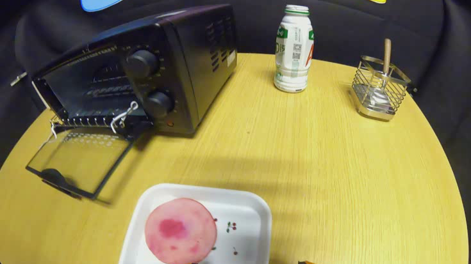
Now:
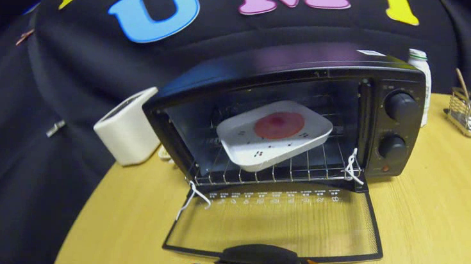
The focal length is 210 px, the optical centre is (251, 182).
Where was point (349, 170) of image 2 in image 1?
[123, 122]
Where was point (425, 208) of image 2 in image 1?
[205, 171]
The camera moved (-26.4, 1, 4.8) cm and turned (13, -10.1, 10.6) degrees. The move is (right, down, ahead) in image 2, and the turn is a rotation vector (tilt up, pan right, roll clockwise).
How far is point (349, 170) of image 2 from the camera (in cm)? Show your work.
In image 1: (123, 122)
Lens distortion: too large to triangulate
Depth ≈ 24.0 cm
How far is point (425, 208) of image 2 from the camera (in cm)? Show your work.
In image 1: (205, 171)
Lens distortion: too large to triangulate
Depth ≈ 22.7 cm
